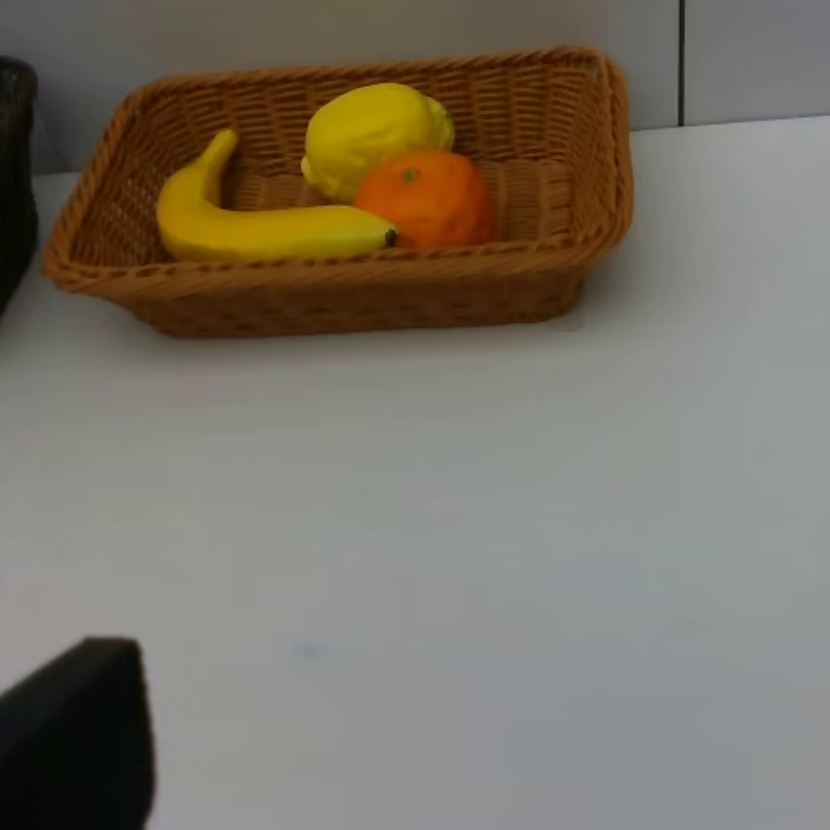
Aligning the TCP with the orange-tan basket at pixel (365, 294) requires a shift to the left.
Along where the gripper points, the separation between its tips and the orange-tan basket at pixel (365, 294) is 0.41 metres.
